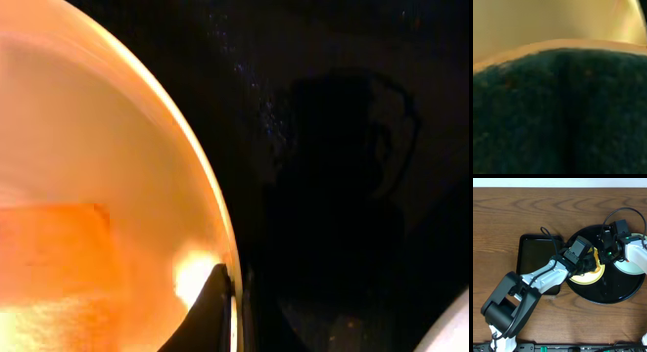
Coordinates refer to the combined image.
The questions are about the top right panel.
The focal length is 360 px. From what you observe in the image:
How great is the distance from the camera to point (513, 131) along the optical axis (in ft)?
0.225

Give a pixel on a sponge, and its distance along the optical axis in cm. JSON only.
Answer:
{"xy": [564, 143], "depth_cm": 6.9}

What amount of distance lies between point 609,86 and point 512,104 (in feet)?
0.061

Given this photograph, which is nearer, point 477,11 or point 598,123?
point 598,123

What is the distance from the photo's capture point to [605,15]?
0.406ft

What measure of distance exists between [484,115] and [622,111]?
0.026 meters

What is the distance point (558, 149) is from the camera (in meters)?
0.069

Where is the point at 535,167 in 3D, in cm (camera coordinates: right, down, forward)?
(-0.5, 1.6, 6.9)

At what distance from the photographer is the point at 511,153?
0.069m

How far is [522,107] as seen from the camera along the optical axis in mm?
69

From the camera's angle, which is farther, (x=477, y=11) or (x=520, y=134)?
(x=477, y=11)

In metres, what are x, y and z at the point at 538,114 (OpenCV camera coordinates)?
(-0.004, 0.005, 0.069)

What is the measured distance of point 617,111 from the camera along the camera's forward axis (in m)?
0.069

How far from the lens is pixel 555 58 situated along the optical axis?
0.230 feet

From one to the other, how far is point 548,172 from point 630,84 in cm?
2.3

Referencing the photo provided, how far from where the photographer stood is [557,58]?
7.0 centimetres
